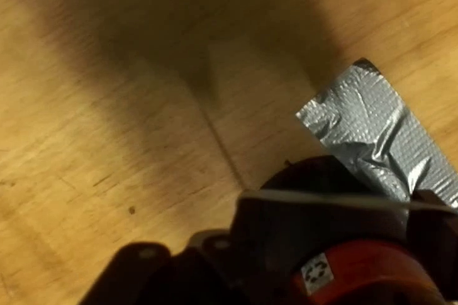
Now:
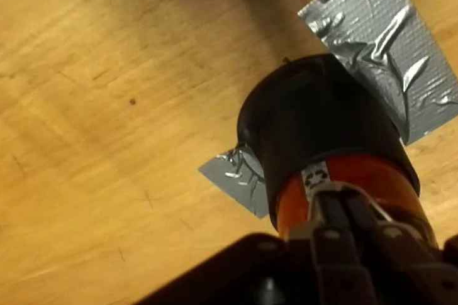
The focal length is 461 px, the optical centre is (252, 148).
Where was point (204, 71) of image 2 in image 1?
[205, 175]
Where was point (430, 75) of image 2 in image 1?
[434, 177]
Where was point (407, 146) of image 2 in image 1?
hidden
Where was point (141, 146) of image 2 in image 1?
hidden
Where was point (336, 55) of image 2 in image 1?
[337, 156]
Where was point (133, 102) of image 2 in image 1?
[132, 210]
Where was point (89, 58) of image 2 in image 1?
[91, 163]
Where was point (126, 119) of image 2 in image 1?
[124, 230]
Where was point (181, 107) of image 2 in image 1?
[181, 215]
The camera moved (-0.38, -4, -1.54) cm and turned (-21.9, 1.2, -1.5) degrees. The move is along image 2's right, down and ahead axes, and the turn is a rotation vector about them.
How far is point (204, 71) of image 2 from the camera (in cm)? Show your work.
In image 1: (205, 175)
Lens distortion: small
With the camera's turn undone = (205, 175) rotated by (21.9, -1.2, 1.5) degrees = (194, -8)
Parallax in y = -8 - 71 = -79 px
Pixels from centre = -8 - 148 = -156 px
Depth = (focal length * move down - pixels from centre * move ahead) / parallax = (461 * (-4) - (-156) * (-1.54)) / (-79) = (-1844 - 240.24) / (-79) = -2084.24 / (-79) = 26.4 cm
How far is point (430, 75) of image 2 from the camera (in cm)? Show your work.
In image 1: (434, 177)
Lens distortion: small
With the camera's turn undone = (434, 177) rotated by (21.9, -1.2, 1.5) degrees = (433, 1)
Parallax in y = 1 - 75 = -74 px
Pixels from centre = 1 - 148 = -147 px
Depth = (focal length * move down - pixels from centre * move ahead) / parallax = (461 * (-4) - (-147) * (-1.54)) / (-74) = (-1844 - 226.38) / (-74) = -2070.38 / (-74) = 28.0 cm
